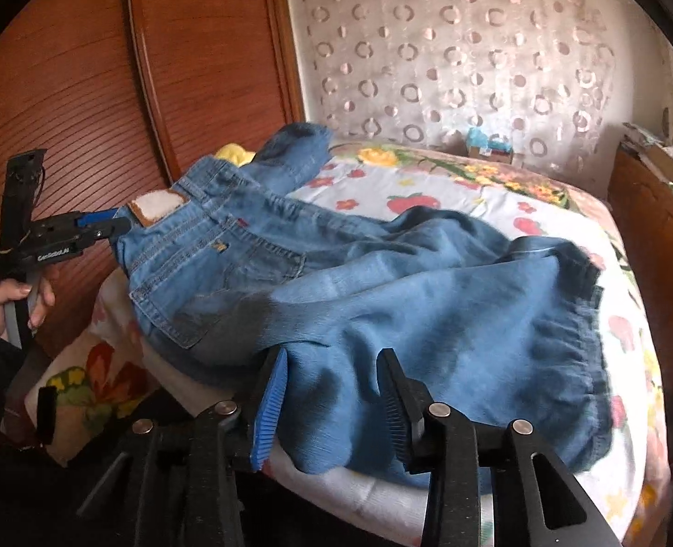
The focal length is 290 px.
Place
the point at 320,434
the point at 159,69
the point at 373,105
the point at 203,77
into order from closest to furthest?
the point at 320,434
the point at 159,69
the point at 203,77
the point at 373,105

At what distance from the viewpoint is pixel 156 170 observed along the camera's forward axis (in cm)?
77.0

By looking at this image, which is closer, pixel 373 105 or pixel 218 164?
pixel 218 164

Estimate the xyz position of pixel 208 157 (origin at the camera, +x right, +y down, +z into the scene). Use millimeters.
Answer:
(-180, -165, 353)

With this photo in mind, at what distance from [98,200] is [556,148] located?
2.433 m

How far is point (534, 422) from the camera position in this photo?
13.4 centimetres

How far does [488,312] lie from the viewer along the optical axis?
18.1 centimetres

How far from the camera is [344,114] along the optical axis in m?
2.024

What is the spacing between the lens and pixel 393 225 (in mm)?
306

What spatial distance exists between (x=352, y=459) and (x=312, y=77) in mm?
2437

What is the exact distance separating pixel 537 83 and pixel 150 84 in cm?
208.6

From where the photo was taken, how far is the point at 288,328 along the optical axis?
0.449 ft

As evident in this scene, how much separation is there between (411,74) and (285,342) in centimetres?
211.2

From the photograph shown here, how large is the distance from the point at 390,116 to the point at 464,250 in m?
2.015

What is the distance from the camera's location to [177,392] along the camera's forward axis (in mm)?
195

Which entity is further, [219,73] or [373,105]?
[373,105]

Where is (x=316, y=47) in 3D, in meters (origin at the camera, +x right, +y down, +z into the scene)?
(-0.147, -1.758, 1.700)

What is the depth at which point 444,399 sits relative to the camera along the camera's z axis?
14.5 centimetres

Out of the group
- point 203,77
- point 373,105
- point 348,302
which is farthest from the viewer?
point 373,105

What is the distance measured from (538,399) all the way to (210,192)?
0.415m

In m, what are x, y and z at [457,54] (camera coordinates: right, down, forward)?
(0.807, -1.458, 1.354)

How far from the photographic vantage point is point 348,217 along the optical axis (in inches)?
12.39

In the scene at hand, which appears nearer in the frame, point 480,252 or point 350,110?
point 480,252
